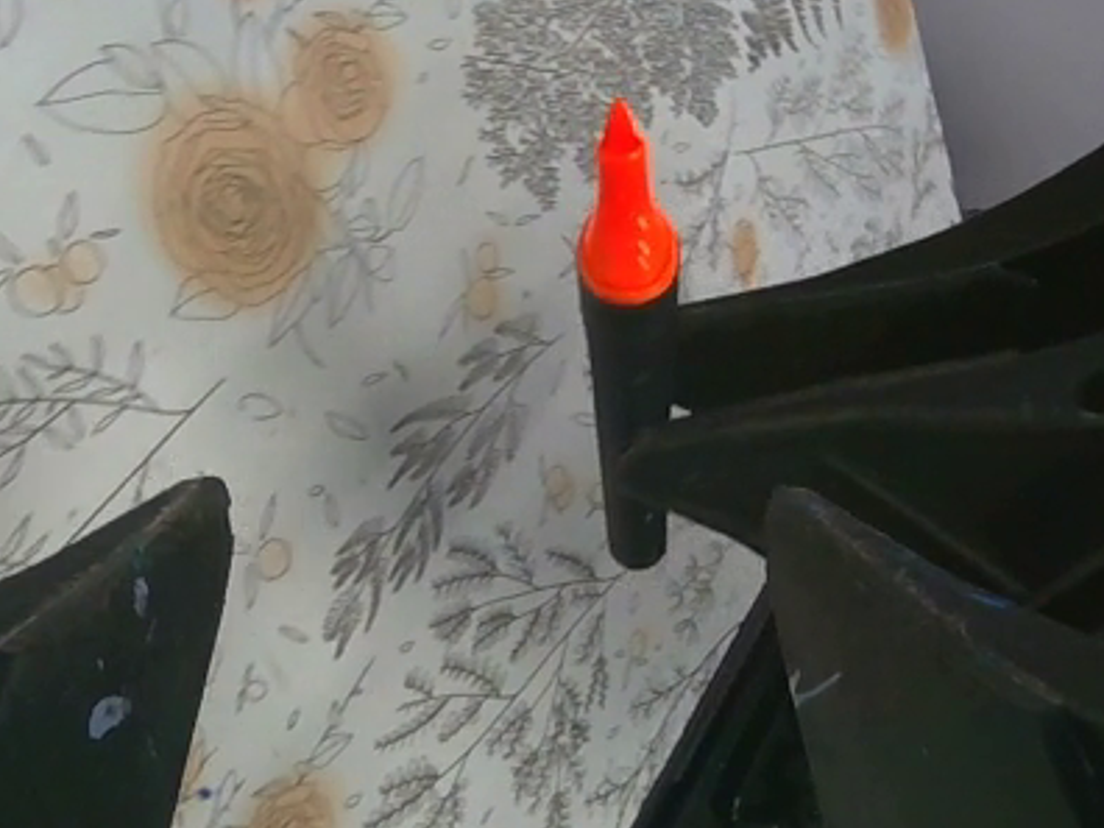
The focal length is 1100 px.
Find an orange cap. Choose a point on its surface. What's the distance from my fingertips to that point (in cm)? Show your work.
Where the fingertips would meet: at (495, 507), depth ~ 14.9 cm
Orange cap: at (628, 255), depth ~ 17.2 cm
Ahead = object depth - fingertip depth = 17.2 - 14.9 = 2.3 cm
Right of the fingertips ~ 2.1 cm
Down from the fingertips ~ -3.7 cm
Distance = sqrt(ahead**2 + right**2 + down**2) = sqrt(2.3**2 + 2.1**2 + (-3.7)**2) = 4.8 cm
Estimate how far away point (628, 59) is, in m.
0.333
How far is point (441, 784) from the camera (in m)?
0.280
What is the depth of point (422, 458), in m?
0.272
